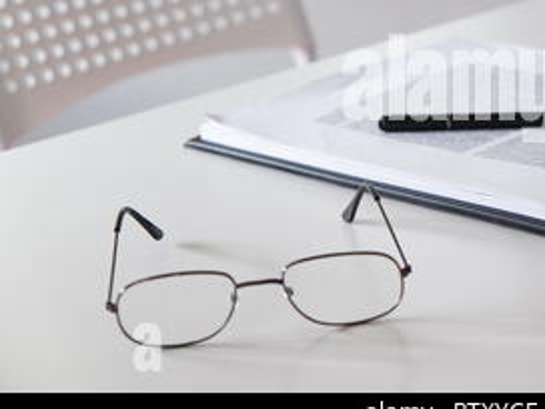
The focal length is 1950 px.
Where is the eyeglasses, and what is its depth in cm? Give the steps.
Pixel: (219, 291)
Edge pixels: (107, 307), (407, 271)
Span in pixels = √((407 − 107)² + (307 − 271)²) = 302 px
Actual span ≈ 14.5 cm
Distance from the camera = focal length × actual span / span in pixels = 1950 × 14.5 / 302 = 93.6 cm
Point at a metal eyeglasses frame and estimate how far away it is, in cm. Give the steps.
Pixel: (255, 281)
Edge pixels: (107, 293), (403, 257)
Span in pixels = √((403 − 107)² + (293 − 257)²) = 298 px
Actual span ≈ 14.6 cm
Distance from the camera = focal length × actual span / span in pixels = 1950 × 14.6 / 298 = 95.5 cm
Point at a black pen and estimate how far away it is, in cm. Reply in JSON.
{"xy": [493, 121], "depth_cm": 108.4}
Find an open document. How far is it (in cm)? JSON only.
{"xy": [513, 157], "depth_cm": 103.3}
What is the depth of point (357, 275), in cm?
94.7
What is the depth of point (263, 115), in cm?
114.9
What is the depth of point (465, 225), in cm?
99.7
